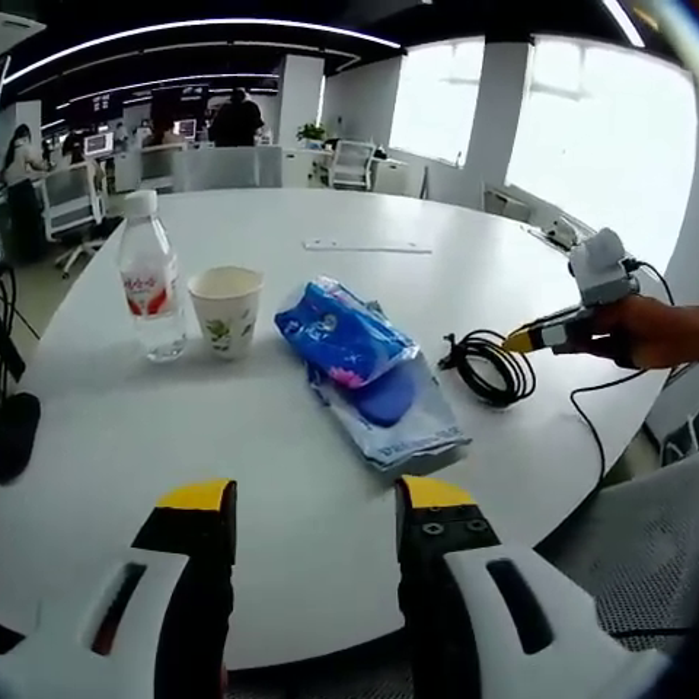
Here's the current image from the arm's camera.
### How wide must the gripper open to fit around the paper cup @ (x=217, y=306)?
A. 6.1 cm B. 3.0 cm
A

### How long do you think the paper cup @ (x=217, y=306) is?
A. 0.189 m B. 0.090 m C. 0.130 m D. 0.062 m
B

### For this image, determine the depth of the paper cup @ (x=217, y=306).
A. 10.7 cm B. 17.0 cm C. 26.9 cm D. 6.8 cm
C

